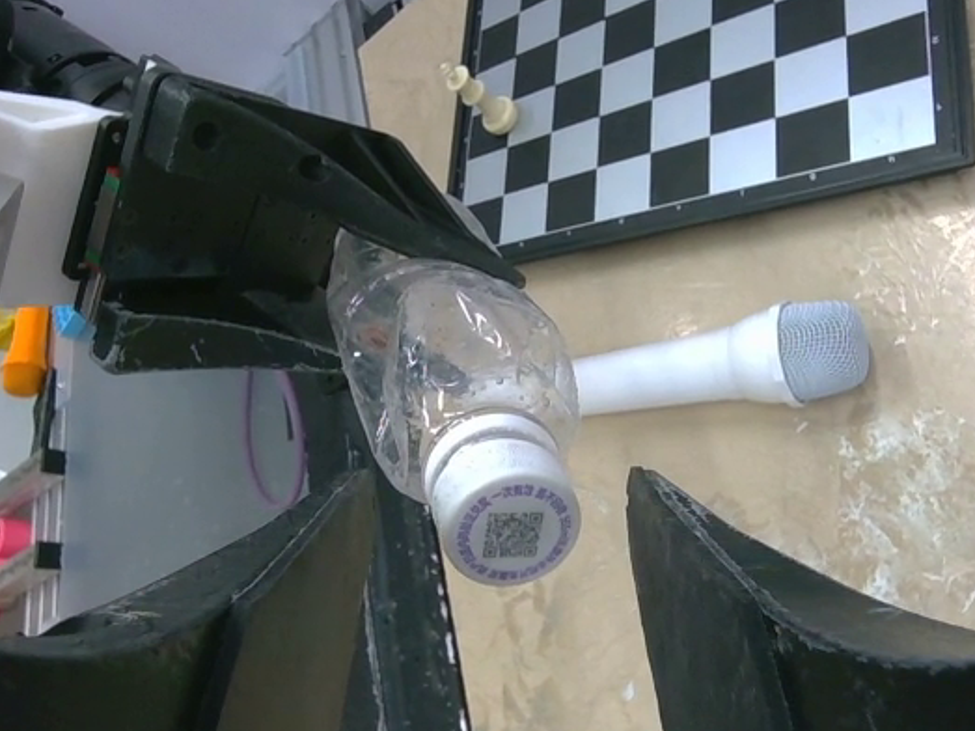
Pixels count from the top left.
Input: In the picture, would the white cap seen at (502, 498) be moved right or left to get to the chessboard seen at (694, 79)?
Output: right
Input: To end up at the bottle seen at (457, 366), should the white microphone seen at (796, 353) be nudged left or right?
Output: left
Input: Against the white cap seen at (502, 498), is the white microphone seen at (796, 353) nearer to or farther from the camera? Reply closer or farther.
Output: farther
Input: Is the white microphone seen at (796, 353) located up or down from the chessboard seen at (694, 79), as seen in the picture?
Output: down
Input: Would carrying the bottle seen at (457, 366) to the white microphone seen at (796, 353) move it farther from the camera or closer to the camera?
Output: farther
Input: To reach where the chessboard seen at (694, 79) sits, must the bottle seen at (457, 366) move closer to the camera or farther from the camera?
Output: farther
